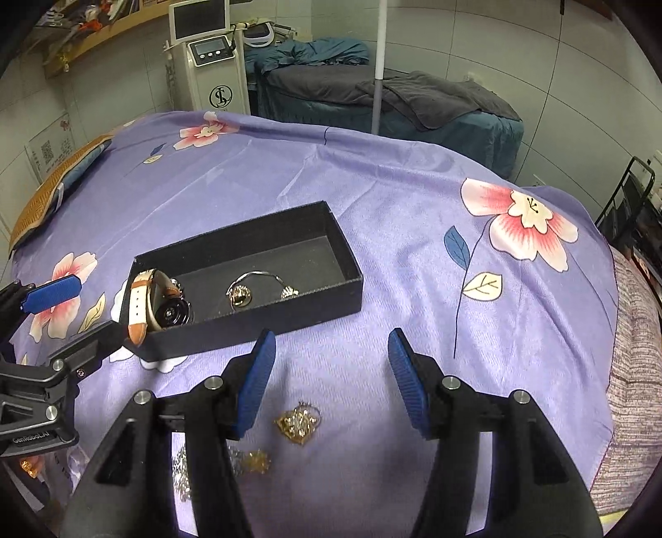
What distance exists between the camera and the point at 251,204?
29.8cm

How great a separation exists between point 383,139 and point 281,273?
10.17 inches

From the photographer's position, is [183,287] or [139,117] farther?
[139,117]

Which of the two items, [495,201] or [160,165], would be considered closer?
[495,201]

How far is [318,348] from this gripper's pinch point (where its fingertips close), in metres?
0.054

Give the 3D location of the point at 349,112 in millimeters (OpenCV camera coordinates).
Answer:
(72, -577, 820)

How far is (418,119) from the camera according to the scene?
2.014 feet

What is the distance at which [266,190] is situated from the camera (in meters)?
0.313

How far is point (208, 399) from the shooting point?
0.220ft

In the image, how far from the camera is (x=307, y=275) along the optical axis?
22.4 cm

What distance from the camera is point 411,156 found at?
1.095ft

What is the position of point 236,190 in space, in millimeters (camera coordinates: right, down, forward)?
(-128, -105, 319)

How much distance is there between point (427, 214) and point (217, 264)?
23.0 centimetres

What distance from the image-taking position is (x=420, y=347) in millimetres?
159

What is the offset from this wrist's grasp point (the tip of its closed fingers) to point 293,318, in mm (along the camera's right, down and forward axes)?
(-27, -1, 46)

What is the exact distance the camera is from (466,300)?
0.629ft

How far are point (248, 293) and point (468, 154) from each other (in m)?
0.747

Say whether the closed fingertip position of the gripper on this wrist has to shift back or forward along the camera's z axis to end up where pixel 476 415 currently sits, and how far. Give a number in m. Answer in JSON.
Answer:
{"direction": "back", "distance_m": 0.073}

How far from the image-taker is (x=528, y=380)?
5.43 inches

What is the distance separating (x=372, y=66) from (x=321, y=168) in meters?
1.538

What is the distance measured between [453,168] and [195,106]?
132.6 centimetres

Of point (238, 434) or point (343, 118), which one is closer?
point (238, 434)

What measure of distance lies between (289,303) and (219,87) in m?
1.429

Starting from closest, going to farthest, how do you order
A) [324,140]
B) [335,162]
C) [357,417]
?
1. [357,417]
2. [335,162]
3. [324,140]

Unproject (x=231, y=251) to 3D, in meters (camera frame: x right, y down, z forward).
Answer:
(-0.095, -0.016, 0.231)

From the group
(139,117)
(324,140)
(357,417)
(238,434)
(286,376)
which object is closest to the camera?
(238,434)

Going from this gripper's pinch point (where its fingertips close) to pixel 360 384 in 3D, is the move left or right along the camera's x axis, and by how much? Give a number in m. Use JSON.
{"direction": "right", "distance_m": 0.019}
